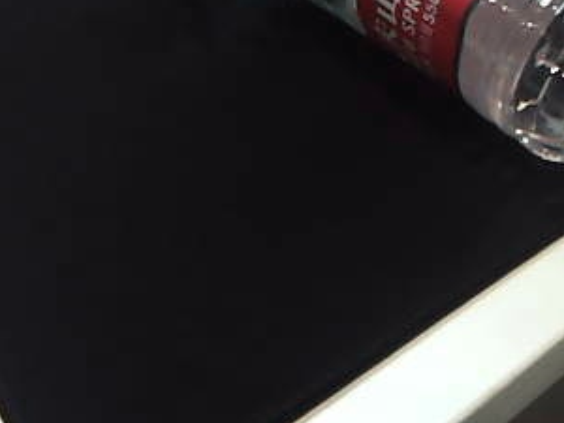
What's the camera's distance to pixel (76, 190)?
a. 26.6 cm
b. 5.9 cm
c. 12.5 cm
a
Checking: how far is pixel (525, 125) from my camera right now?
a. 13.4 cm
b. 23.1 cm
b
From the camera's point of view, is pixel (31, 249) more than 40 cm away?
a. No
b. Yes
a
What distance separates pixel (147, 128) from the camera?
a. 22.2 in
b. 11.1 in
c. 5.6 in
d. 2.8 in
b
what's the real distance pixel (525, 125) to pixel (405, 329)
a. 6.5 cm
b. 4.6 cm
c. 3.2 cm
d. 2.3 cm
a
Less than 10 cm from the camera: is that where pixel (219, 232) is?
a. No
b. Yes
a
